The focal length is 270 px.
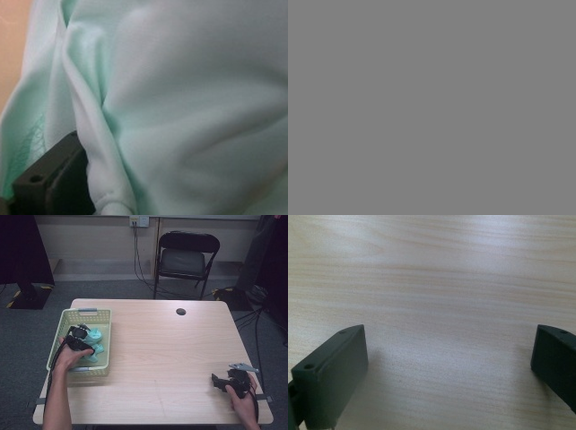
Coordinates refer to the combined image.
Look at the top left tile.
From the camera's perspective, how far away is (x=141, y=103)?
7.1cm

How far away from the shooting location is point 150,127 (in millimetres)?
70

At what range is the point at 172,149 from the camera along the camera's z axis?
6.6 cm

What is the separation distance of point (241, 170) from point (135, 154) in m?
0.028

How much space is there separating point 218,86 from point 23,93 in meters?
0.067

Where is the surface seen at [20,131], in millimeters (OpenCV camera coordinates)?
(-41, 8, 99)

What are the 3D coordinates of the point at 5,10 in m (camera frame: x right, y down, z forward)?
(-0.060, -0.043, 0.133)

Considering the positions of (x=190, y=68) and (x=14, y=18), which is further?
(x=14, y=18)

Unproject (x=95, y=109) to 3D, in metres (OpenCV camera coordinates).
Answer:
(-0.013, 0.001, 0.077)

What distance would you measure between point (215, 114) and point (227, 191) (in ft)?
0.068

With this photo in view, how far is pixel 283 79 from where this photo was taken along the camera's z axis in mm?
60

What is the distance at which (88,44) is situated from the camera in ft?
0.268

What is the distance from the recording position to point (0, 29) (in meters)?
0.132

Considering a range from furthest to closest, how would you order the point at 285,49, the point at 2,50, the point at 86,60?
the point at 2,50, the point at 86,60, the point at 285,49

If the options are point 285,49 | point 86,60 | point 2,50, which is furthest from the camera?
point 2,50

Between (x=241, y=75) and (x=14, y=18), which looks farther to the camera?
(x=14, y=18)

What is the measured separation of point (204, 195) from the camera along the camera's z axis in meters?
0.067

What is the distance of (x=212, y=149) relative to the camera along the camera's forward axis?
6.5cm

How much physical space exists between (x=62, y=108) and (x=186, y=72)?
0.144 feet

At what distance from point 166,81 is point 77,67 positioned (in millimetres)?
29

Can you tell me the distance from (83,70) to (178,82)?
30 millimetres

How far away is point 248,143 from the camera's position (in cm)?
6.5

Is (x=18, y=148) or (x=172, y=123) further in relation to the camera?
(x=18, y=148)
